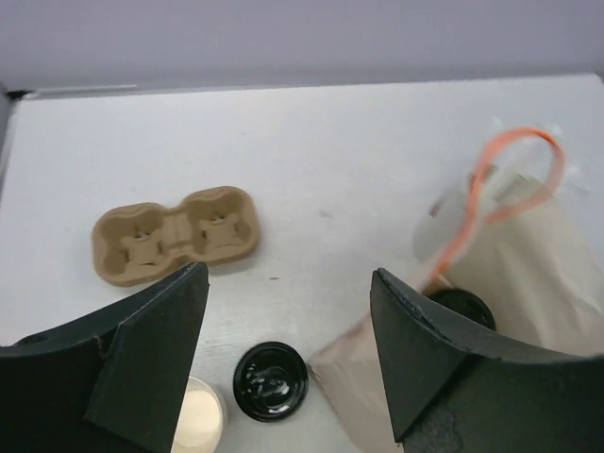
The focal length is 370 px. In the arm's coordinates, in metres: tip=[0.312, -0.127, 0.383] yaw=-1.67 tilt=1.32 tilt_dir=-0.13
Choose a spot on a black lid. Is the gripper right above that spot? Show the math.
Black lid: at (271, 375)
Spot straight below the gripper: (272, 358)
Error right in the picture ≈ -0.001 m
Error up in the picture ≈ -0.019 m
Picture right, in the arm's axes = (cos(yaw), sin(yaw)) = (cos(-1.67), sin(-1.67)) = (-0.099, -0.995)
Picture up, in the arm's axes = (-sin(yaw), cos(yaw)) = (0.995, -0.099)
Move = error right × picture right + error up × picture up = -0.001 × (-0.099, -0.995) + (-0.019) × (0.995, -0.099) = (-0.019, 0.003) m
Goal = tip + move = (0.312, -0.127) + (-0.019, 0.003) = (0.293, -0.124) m
Length of the move = √((-0.019)² + 0.003²) = 0.019 m
Lined up (within 0.02 m)? 0.019 < 0.02, so yes
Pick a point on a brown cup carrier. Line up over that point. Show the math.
Brown cup carrier: at (143, 241)
Spot straight below the gripper: (272, 358)
Error right in the picture ≈ -0.185 m
Error up in the picture ≈ 0.153 m
Picture right, in the arm's axes = (cos(yaw), sin(yaw)) = (cos(-1.67), sin(-1.67)) = (-0.099, -0.995)
Picture up, in the arm's axes = (-sin(yaw), cos(yaw)) = (0.995, -0.099)
Move = error right × picture right + error up × picture up = -0.185 × (-0.099, -0.995) + 0.153 × (0.995, -0.099) = (0.171, 0.169) m
Goal = tip + move = (0.312, -0.127) + (0.171, 0.169) = (0.483, 0.042) m
Length of the move = √(0.171² + 0.169²) = 0.240 m
Lined up before the move (within 0.02 m)? 0.240 ≥ 0.02, so no
